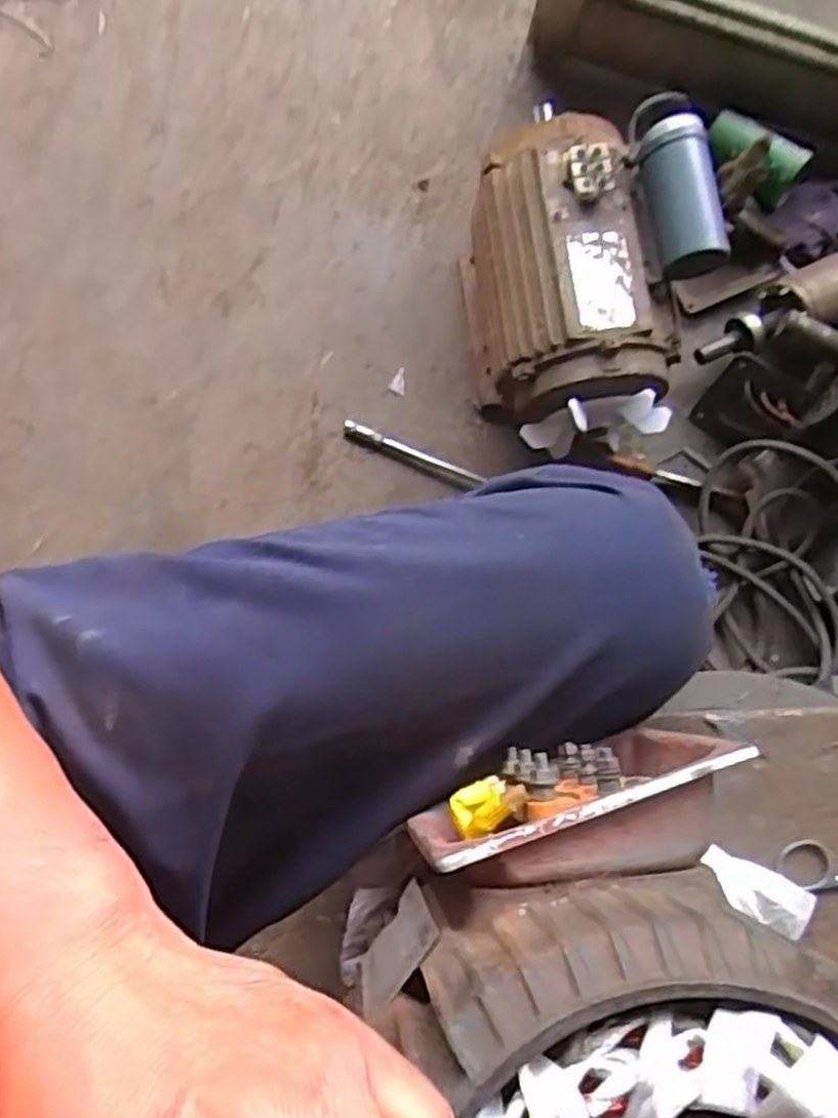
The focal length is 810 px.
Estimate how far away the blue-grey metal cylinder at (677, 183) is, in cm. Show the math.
Edge pixels: (661, 118), (695, 276)
Actual span ≈ 13.4 cm
Span in pixels = √((695 − 661)² + (276 − 118)²) = 162 px
Depth = focal length × actual span / span in pixels = 810 × 13.4 / 162 = 67.0 cm
